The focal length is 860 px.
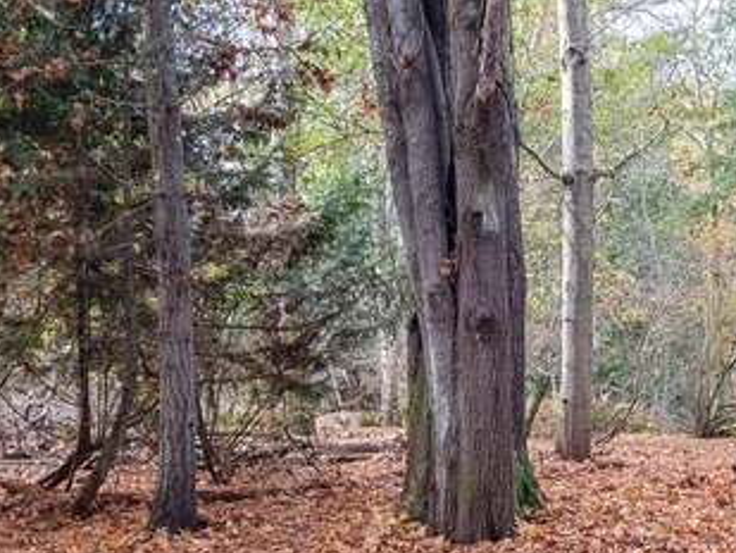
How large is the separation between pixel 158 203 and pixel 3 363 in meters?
3.28

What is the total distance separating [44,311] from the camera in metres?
8.71

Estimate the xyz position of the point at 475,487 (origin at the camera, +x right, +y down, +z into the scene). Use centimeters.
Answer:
(78, 153, 616)

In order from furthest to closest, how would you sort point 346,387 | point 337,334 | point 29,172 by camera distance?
1. point 346,387
2. point 337,334
3. point 29,172

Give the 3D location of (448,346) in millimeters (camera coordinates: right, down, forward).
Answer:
(599, 515, 6288)

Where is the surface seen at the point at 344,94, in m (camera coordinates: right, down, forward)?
(-0.40, -3.50, 17.10)

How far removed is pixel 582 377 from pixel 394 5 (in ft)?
16.4

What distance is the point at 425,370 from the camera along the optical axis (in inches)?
268

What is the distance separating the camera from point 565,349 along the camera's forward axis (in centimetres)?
976

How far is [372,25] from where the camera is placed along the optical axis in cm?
678

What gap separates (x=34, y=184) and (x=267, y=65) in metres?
2.26

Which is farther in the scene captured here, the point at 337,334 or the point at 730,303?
the point at 730,303

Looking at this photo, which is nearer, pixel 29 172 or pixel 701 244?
pixel 29 172

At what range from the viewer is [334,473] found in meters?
10.1

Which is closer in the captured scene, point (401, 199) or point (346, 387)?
point (401, 199)

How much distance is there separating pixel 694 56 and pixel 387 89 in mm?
16581

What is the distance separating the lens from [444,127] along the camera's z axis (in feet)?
21.7

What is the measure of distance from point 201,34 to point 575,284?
15.5ft

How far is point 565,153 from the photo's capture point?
9.95 metres

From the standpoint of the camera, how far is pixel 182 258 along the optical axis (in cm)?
719

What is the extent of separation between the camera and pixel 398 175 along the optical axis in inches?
261

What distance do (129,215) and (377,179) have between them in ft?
26.6

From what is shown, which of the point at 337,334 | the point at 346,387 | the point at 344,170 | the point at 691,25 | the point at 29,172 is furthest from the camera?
the point at 691,25
